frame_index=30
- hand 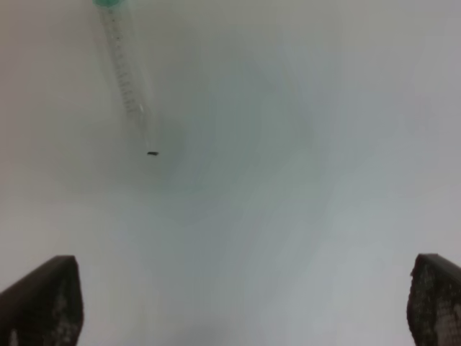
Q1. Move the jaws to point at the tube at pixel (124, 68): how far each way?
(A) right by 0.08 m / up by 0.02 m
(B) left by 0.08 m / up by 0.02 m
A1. B

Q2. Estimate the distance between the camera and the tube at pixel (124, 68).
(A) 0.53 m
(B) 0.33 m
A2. B

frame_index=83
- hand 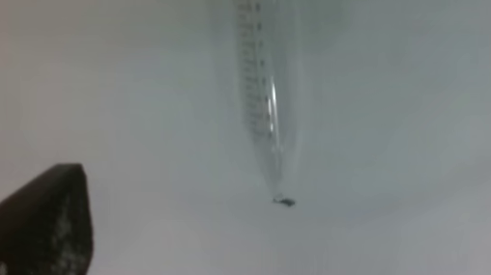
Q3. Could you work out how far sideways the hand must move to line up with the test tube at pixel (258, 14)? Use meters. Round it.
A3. left by 0.01 m

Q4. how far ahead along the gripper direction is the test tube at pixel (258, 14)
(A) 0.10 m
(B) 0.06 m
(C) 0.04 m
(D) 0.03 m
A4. A

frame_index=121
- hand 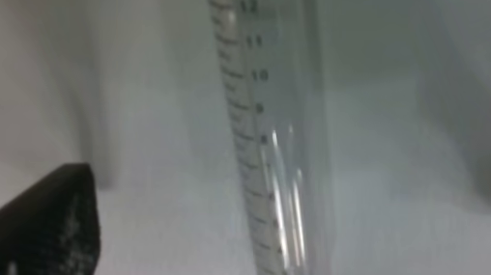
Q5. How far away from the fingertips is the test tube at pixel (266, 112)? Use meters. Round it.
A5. 0.02 m

